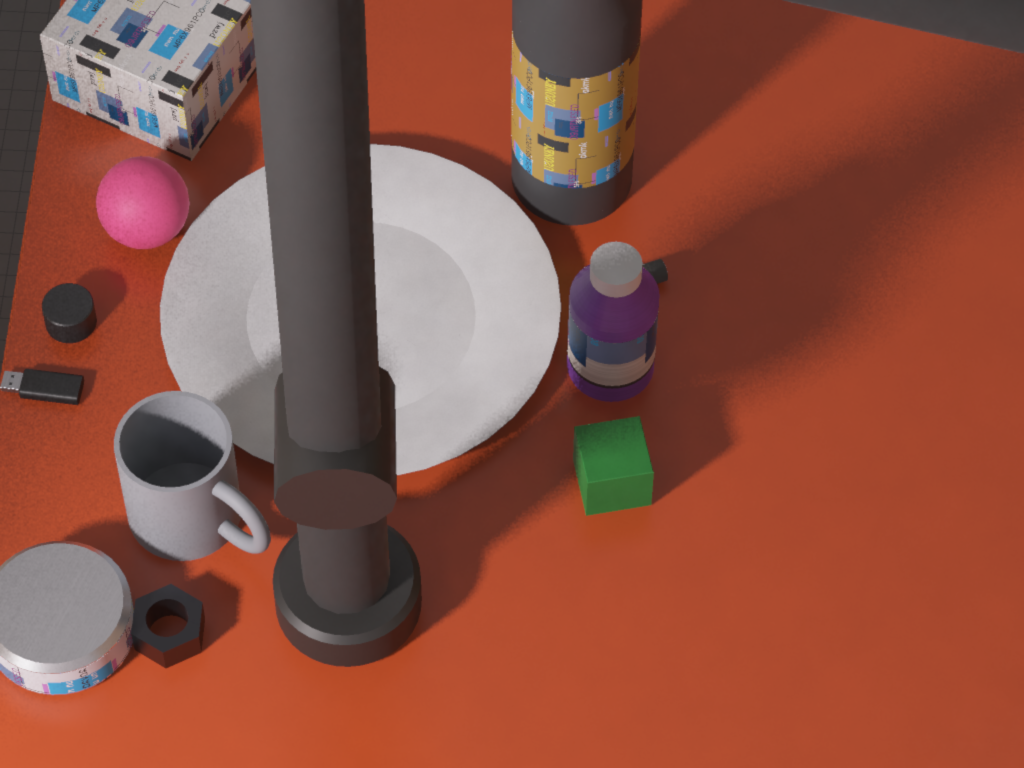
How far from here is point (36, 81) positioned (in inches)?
112.27

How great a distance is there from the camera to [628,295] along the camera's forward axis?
6.153 ft

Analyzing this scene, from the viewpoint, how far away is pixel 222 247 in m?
1.99

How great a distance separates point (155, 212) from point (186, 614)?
260 millimetres

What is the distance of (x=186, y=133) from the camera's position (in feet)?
6.62

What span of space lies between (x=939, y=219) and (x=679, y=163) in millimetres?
166

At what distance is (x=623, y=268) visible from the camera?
1.87 meters

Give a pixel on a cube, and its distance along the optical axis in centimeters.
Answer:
(613, 465), 188.0 centimeters

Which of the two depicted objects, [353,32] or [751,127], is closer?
[353,32]

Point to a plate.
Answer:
(432, 302)

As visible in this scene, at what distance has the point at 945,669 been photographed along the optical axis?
6.086 feet

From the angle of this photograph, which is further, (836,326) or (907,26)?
(836,326)

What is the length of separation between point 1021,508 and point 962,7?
0.58 meters

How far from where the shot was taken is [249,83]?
81.67 inches

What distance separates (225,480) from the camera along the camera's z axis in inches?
72.69

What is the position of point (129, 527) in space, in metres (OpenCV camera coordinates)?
(-0.224, 0.084, 1.902)

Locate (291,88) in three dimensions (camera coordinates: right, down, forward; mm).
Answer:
(-96, -129, 1419)

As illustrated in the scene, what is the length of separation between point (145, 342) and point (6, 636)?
0.23m

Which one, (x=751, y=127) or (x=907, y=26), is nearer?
(x=907, y=26)
